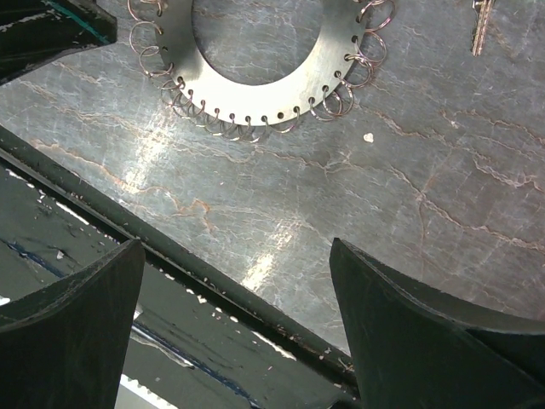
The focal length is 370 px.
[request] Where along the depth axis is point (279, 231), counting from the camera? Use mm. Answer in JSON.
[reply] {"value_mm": 283}
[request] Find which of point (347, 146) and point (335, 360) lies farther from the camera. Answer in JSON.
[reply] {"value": "point (335, 360)"}
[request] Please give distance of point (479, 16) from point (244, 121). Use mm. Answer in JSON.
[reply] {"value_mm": 160}
